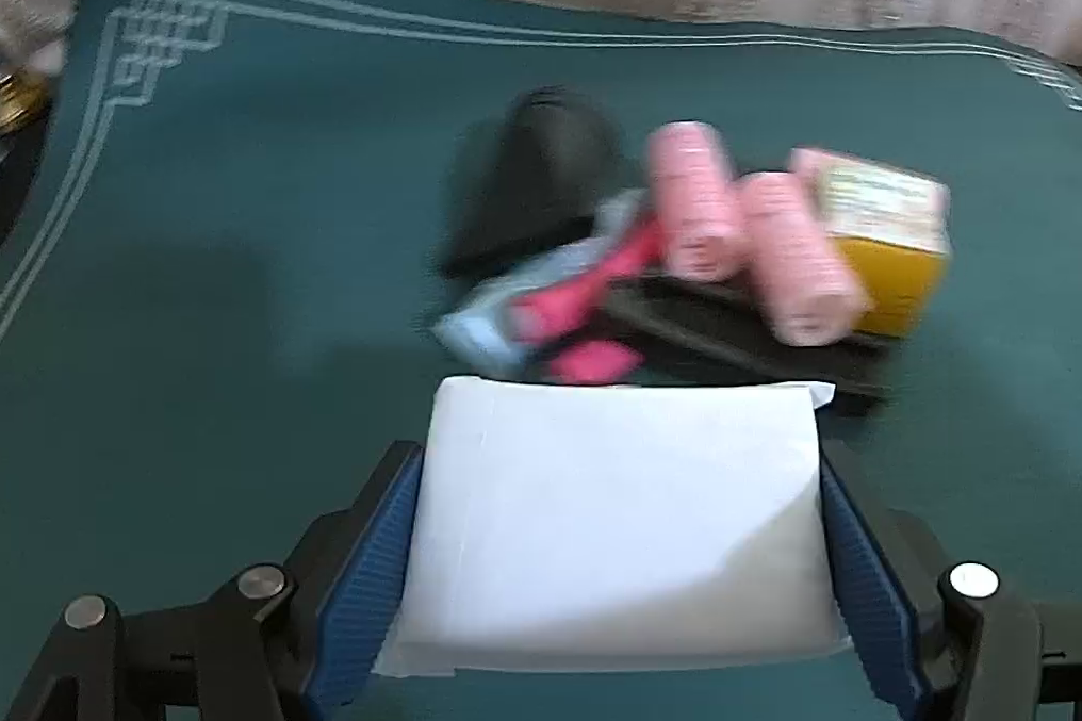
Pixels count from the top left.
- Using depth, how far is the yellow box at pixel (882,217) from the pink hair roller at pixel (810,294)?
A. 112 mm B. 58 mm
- B
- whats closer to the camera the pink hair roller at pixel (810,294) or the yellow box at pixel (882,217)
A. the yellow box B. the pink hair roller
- B
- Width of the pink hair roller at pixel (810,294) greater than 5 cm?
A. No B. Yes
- A
